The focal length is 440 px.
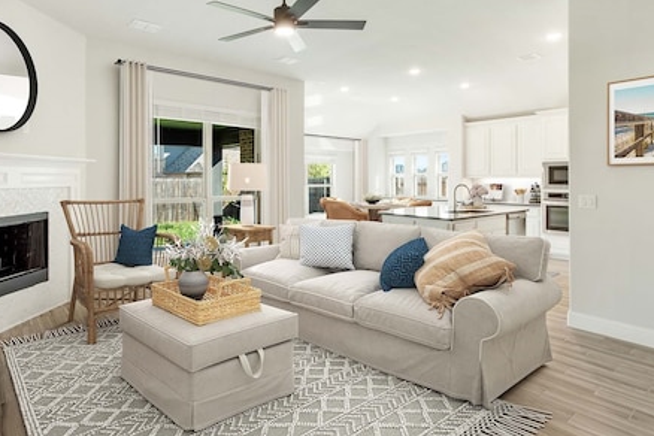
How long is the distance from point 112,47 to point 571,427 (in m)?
4.97

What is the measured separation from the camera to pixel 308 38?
180 inches

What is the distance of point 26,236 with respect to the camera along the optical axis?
3674mm

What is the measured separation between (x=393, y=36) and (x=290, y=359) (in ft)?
11.5

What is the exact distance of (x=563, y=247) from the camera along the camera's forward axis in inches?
272

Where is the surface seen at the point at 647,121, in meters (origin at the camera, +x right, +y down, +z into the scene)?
(2.32, -0.71, 3.38)

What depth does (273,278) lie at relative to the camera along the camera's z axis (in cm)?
348

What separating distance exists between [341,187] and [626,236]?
6795 mm

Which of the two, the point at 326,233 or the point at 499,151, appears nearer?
the point at 326,233

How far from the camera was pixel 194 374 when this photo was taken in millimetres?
2122

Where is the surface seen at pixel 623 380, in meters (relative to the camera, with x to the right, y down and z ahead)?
(1.77, 0.96, 2.90)

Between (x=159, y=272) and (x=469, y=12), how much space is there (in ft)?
11.7

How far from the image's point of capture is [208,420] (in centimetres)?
219

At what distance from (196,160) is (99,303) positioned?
2559 mm

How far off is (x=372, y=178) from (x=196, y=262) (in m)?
7.88

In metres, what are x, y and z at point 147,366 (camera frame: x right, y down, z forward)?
(-0.99, 0.81, 2.40)

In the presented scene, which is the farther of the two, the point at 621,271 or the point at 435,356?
the point at 621,271

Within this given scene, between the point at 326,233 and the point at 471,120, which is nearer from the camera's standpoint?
the point at 326,233

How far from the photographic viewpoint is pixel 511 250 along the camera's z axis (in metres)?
3.01

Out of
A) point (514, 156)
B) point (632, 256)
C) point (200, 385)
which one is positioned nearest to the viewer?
point (200, 385)

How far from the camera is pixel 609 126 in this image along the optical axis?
3.55 meters

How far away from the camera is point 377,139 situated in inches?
395

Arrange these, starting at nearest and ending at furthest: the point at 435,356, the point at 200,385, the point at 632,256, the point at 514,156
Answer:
the point at 200,385
the point at 435,356
the point at 632,256
the point at 514,156
